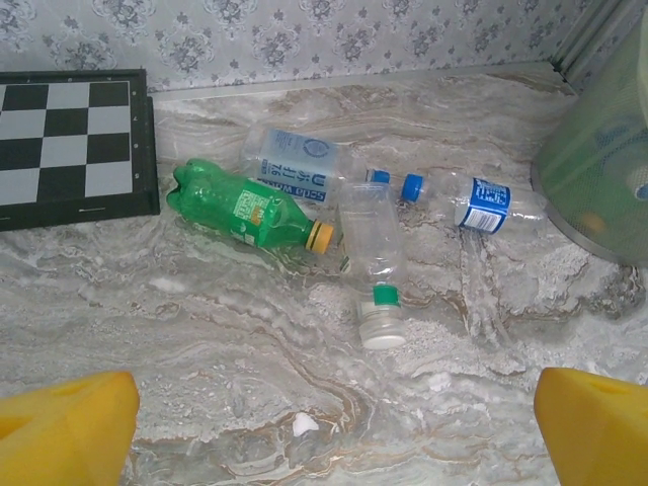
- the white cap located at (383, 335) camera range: 34.1cm
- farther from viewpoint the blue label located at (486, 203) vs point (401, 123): Point (401, 123)
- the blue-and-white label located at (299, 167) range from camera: 40.9cm
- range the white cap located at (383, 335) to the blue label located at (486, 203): 19.4cm
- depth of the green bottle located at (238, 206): 36.9cm
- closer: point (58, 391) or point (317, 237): Point (58, 391)
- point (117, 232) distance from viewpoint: 39.7cm
